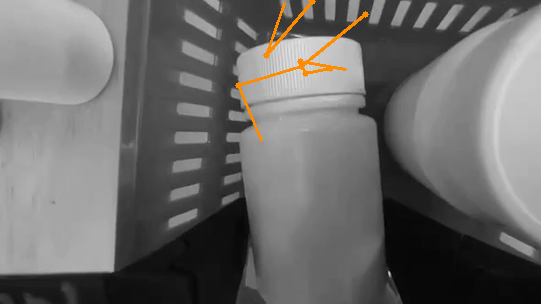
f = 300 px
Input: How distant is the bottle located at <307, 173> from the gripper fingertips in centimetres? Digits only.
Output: 3.7
